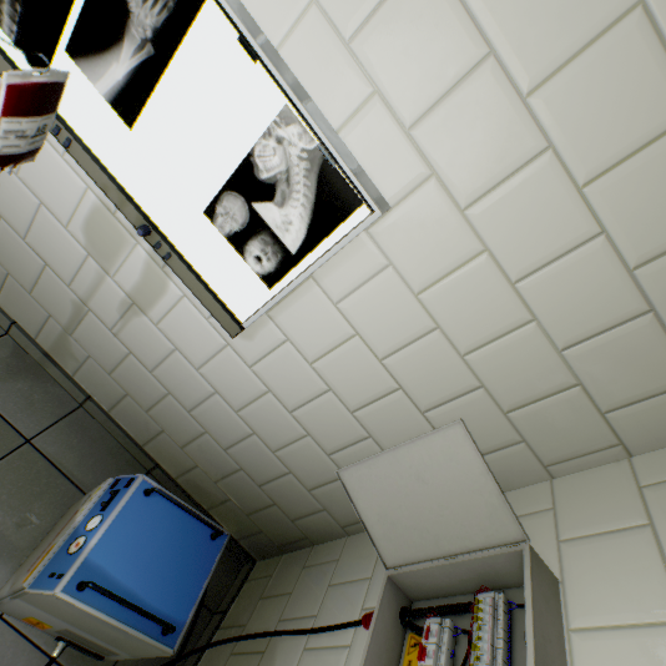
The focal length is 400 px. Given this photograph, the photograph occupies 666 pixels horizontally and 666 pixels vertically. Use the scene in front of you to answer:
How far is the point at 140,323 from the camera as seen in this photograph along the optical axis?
1754mm

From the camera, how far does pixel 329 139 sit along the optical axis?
3.44ft

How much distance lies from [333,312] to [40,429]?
1.65 metres

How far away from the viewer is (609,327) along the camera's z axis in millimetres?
1056

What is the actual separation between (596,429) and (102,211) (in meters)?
1.87

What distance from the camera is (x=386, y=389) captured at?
1.43 meters

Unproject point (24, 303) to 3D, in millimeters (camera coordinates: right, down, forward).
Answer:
(-1459, -134, 1992)

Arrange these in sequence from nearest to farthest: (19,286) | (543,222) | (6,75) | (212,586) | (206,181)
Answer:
(6,75), (543,222), (206,181), (19,286), (212,586)

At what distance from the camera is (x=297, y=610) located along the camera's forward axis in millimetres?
1691

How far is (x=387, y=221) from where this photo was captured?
1163 mm

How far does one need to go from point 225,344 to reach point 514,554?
1223 millimetres

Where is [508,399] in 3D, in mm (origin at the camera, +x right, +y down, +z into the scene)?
(575, 220, 1264)

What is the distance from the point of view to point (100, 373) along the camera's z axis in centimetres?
203

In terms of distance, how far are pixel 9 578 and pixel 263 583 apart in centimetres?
108

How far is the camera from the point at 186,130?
3.83ft

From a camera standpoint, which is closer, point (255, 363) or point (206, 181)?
point (206, 181)

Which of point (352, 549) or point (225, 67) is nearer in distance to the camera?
point (225, 67)

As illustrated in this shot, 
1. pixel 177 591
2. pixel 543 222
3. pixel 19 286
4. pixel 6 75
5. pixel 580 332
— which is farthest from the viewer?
pixel 19 286

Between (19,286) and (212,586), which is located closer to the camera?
(19,286)

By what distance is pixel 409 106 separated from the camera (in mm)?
1017

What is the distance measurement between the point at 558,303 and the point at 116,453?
7.28ft

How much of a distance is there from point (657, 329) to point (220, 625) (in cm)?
230

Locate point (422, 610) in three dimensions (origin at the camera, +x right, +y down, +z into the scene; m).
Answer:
(0.28, 0.87, 1.20)
